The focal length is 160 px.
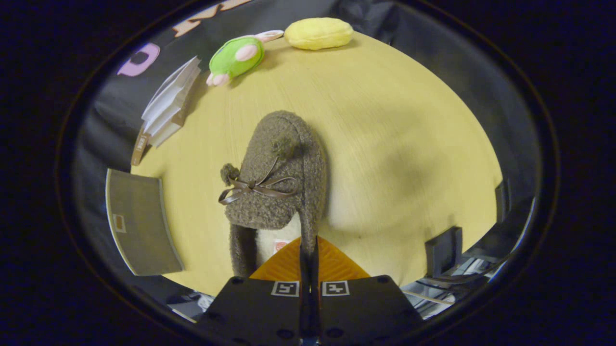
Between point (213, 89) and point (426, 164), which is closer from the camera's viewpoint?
point (426, 164)

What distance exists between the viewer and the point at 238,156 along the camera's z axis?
23.1cm

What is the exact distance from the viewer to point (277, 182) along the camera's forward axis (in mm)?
140

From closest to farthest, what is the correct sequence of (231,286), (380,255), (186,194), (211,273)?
1. (231,286)
2. (380,255)
3. (211,273)
4. (186,194)

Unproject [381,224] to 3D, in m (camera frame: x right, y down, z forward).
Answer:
(0.081, 0.062, 0.167)

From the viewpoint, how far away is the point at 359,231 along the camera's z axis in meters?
0.169

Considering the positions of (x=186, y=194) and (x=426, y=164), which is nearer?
(x=426, y=164)

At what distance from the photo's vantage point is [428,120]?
179 mm

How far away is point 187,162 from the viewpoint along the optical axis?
10.14 inches

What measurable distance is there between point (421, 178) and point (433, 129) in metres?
0.096

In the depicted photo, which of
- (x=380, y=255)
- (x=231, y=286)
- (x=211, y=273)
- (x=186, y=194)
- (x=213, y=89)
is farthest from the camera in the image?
(x=213, y=89)

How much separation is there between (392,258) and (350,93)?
0.277m

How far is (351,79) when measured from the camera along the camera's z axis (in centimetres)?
21.6

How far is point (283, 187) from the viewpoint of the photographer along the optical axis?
0.455 ft

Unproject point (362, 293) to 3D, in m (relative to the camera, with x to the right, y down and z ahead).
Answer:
(0.024, 0.064, 0.054)

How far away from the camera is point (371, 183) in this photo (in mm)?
181

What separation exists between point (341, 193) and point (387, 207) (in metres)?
0.059

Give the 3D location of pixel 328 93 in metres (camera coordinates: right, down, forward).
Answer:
(0.026, -0.158, 0.220)

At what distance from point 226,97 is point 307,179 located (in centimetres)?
32.1

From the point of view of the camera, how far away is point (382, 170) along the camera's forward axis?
0.598 ft

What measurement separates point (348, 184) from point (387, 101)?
16.5 cm

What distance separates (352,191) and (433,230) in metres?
0.130

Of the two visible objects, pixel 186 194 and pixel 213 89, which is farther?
pixel 213 89
